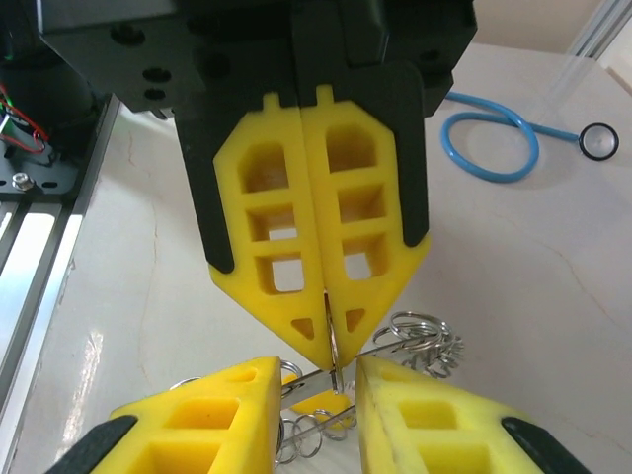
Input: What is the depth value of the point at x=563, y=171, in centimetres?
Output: approximately 43.6 cm
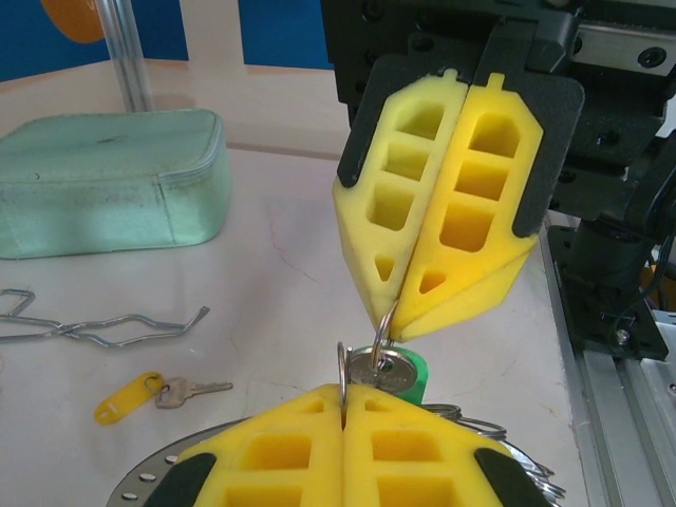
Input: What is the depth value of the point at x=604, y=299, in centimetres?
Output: approximately 37.0 cm
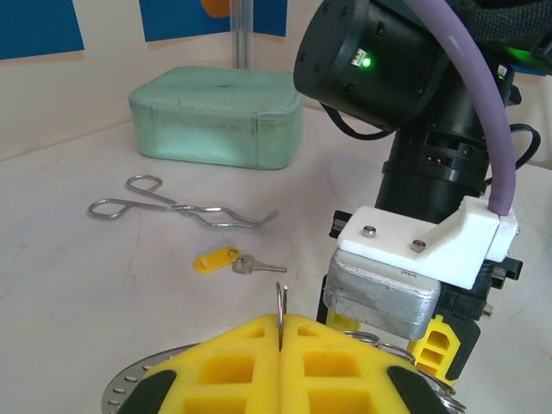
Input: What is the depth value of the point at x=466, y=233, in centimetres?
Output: approximately 11.7 cm
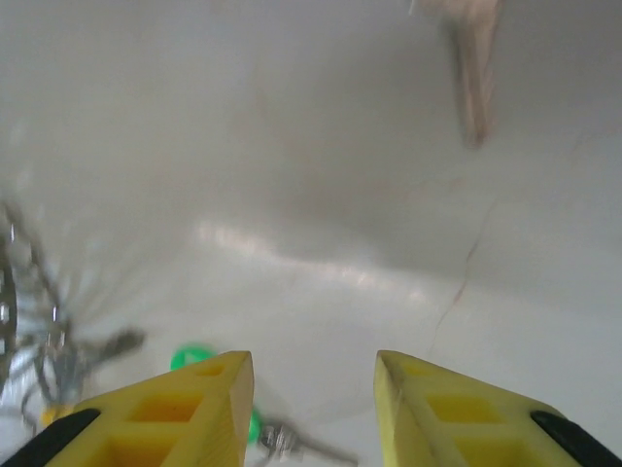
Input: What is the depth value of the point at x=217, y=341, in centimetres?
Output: approximately 14.1 cm
